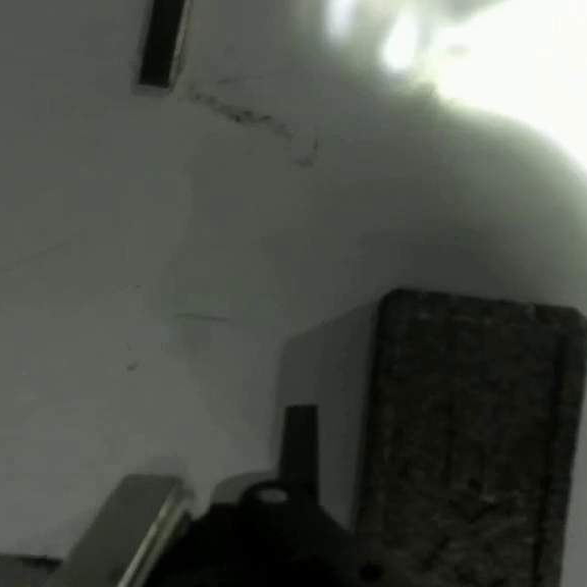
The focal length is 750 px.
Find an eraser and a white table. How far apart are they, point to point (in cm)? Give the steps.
Eraser: at (479, 439), depth ≈ 19.7 cm
White table: at (23, 307), depth ≈ 20.9 cm
Gap in the image plane ≈ 13.0 cm
Depth gap = 20.9 − 19.7 = 1.2 cm
Distance = √(gap in the image plane² + depth gap²) = √(13.0² + 1.2²) = 13.1 cm
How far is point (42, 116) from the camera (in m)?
0.211
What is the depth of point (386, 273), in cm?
20.4
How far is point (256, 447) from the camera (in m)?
0.204
